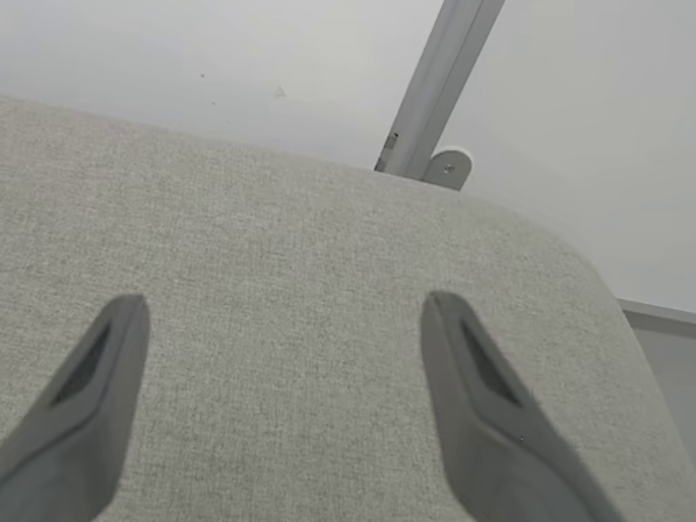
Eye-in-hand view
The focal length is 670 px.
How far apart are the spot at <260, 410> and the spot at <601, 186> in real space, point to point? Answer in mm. 546
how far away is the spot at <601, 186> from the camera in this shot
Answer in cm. 71.5
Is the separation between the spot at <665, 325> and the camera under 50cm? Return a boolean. false
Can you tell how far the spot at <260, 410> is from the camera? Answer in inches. 10.8
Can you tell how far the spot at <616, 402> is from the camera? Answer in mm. 360
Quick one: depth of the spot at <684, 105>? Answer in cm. 64.6
